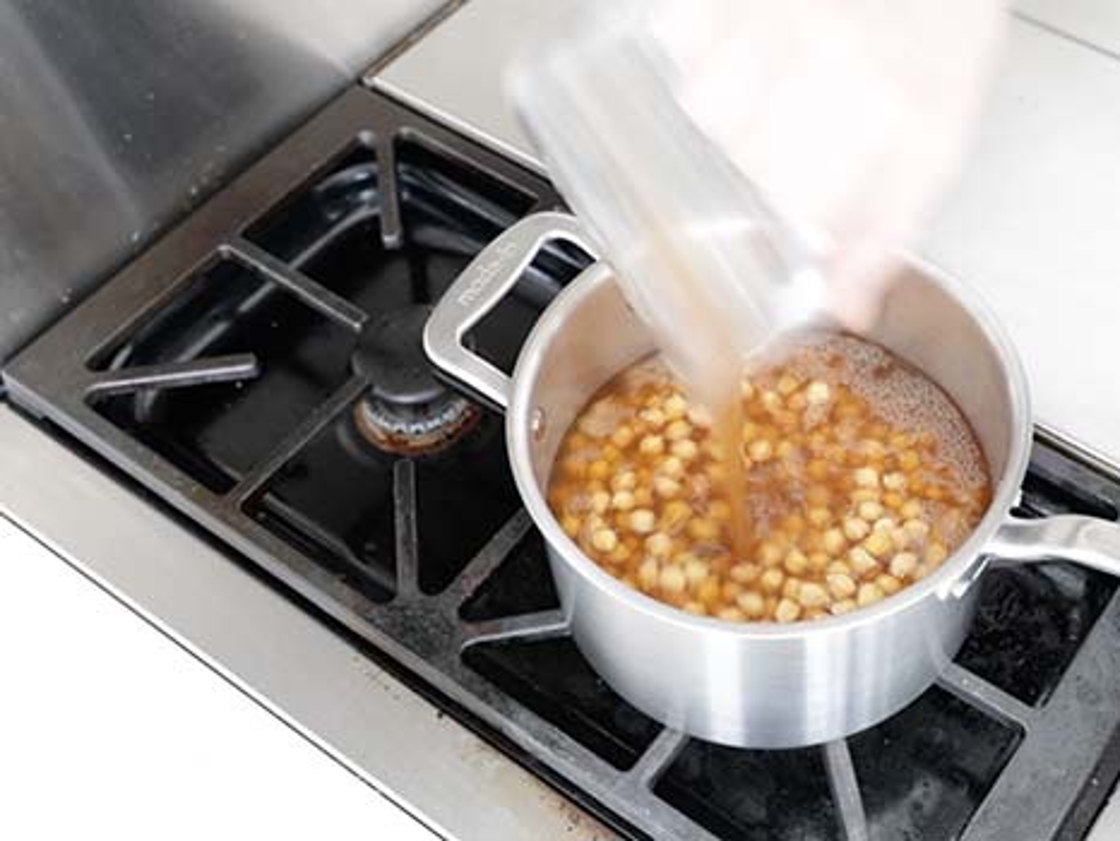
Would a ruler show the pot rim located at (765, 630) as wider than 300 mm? no
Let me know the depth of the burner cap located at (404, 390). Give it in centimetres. about 100.3 cm
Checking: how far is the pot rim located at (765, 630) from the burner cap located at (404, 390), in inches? about 10.1 in
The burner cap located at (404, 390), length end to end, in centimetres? about 6.7 cm
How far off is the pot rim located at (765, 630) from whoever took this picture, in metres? about 0.831 m
